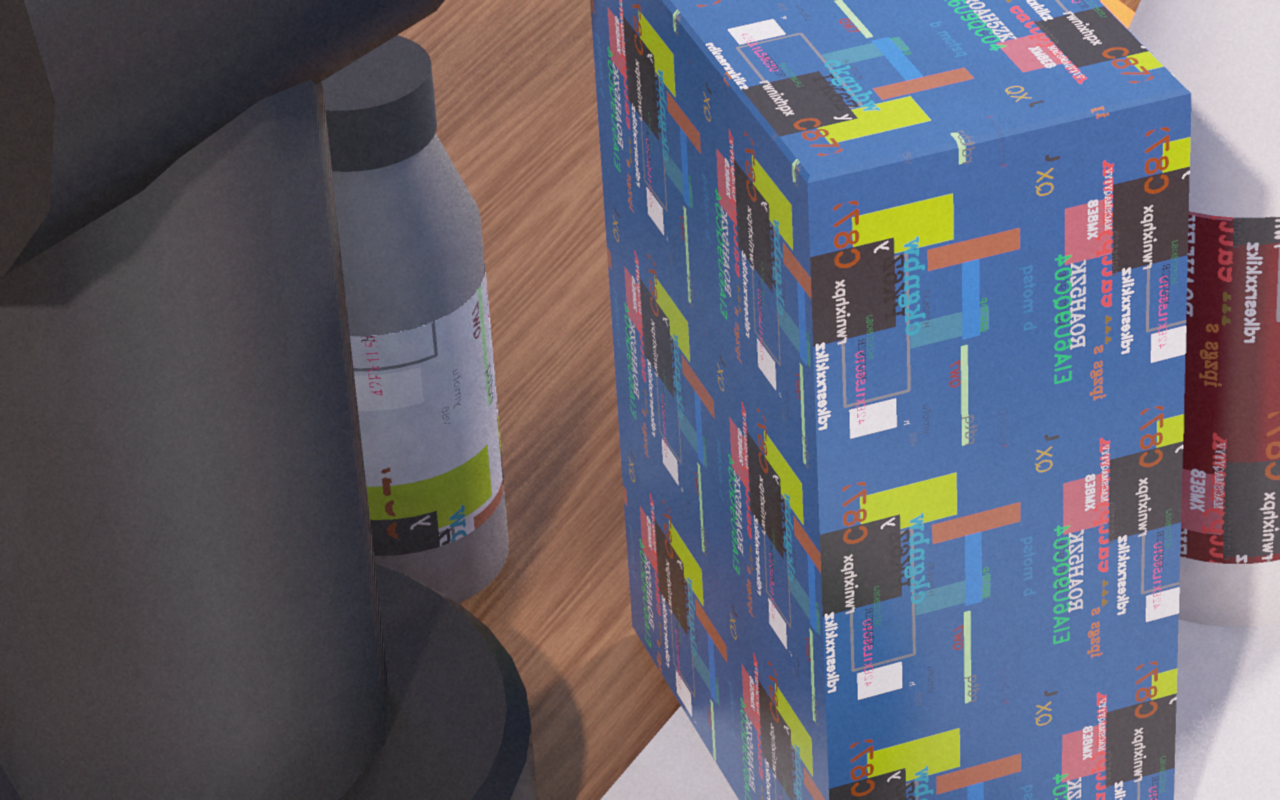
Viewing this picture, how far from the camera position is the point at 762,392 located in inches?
26.74

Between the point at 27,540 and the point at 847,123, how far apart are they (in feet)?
0.489

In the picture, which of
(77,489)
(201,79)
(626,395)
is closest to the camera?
(201,79)

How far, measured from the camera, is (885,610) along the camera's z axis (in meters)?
0.680

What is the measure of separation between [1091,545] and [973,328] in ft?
0.175

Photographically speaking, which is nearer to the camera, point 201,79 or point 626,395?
point 201,79

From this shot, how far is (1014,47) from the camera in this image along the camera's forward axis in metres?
0.660

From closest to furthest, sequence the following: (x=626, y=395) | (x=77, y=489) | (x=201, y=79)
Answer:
(x=201, y=79) < (x=77, y=489) < (x=626, y=395)

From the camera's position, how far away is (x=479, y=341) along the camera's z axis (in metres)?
0.788

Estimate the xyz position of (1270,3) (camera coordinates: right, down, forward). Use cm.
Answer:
(11.1, -7.0, 72.5)

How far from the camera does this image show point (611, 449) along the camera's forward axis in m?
0.852

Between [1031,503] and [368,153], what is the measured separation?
0.152m

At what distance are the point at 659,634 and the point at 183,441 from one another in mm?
154

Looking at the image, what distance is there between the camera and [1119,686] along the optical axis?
0.708 meters

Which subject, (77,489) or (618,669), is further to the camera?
(618,669)

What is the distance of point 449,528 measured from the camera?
80.0 cm

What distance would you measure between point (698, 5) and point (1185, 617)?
183mm

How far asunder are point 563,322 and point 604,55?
6.96 inches

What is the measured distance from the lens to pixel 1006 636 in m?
0.693

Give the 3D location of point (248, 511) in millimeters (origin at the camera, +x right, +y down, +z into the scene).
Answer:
(-63, 18, 665)

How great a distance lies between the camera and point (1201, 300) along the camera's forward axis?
0.752 metres

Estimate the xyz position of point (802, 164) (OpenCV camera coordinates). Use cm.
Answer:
(2.5, -3.6, 63.4)
